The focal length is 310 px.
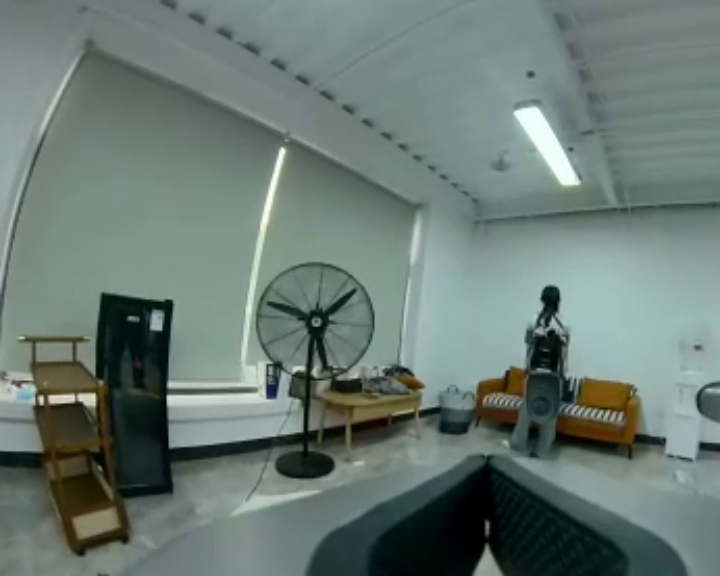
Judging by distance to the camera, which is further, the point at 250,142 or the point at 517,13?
the point at 250,142

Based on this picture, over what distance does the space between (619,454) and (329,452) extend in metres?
2.596

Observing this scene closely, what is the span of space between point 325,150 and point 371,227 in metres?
0.907

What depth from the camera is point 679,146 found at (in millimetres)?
1649

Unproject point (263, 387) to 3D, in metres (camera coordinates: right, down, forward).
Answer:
(-0.800, 0.781, 2.575)

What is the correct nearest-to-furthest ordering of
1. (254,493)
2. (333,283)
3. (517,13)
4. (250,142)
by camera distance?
(517,13) < (254,493) < (333,283) < (250,142)

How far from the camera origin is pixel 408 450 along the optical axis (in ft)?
8.242

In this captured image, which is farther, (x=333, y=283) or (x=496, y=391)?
(x=496, y=391)

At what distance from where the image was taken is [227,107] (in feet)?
7.984

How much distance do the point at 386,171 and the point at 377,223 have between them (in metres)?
0.561

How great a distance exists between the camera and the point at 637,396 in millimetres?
2219

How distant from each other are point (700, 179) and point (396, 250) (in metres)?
3.489

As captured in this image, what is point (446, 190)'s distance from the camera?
3.735 metres

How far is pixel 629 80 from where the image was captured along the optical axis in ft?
4.490

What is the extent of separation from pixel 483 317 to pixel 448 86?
2812mm

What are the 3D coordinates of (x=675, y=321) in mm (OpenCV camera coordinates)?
(3106, 323, 2081)

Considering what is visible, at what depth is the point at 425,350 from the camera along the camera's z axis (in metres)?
3.606

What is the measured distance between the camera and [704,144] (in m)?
1.462

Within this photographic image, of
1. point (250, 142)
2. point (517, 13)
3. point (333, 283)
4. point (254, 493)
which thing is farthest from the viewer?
point (250, 142)

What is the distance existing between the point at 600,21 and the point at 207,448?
371.1cm

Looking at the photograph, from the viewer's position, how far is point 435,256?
12.267 ft

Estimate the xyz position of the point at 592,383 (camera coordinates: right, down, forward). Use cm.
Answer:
(238.1, 104.4, 259.5)

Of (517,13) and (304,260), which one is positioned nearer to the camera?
(517,13)
